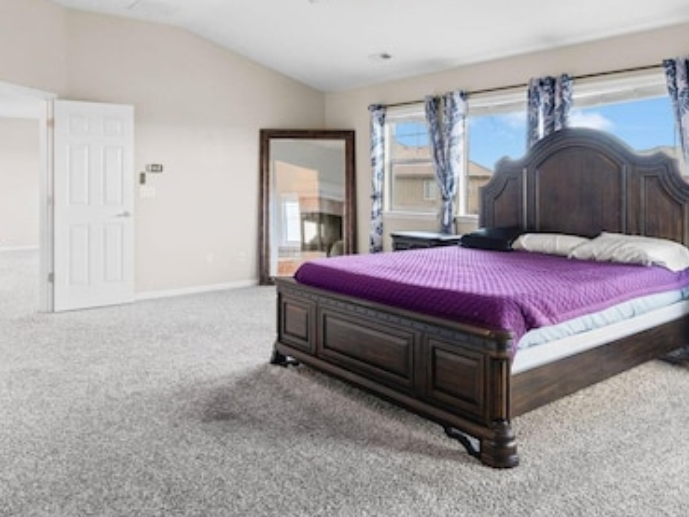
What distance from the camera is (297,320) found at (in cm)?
412

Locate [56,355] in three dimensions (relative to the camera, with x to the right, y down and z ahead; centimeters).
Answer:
(-213, 72, 487)

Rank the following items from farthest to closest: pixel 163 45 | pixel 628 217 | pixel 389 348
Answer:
pixel 163 45 > pixel 628 217 > pixel 389 348

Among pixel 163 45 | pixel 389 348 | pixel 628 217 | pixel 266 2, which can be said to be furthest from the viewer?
pixel 163 45

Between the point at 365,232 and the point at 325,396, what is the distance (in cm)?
426

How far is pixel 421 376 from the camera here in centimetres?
309

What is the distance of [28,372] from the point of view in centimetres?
447

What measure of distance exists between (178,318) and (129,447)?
3032 millimetres

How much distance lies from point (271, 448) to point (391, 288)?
3.35ft

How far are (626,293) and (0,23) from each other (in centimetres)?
572

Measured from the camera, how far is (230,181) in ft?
25.3

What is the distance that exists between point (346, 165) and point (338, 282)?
4.26 m

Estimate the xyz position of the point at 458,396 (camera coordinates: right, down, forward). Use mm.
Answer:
(568, 674, 2891)

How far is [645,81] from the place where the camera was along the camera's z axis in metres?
4.48

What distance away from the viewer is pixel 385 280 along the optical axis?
3.41 metres

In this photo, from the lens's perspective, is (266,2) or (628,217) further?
(266,2)

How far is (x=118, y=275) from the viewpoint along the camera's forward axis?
6818 mm

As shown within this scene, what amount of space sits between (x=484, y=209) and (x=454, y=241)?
46cm

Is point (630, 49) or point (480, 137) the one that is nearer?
point (630, 49)

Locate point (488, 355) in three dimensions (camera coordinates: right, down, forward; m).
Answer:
(0.68, 0.45, 2.71)

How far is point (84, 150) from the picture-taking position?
21.4ft

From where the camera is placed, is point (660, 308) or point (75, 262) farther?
point (75, 262)

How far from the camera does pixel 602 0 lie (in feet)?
13.9
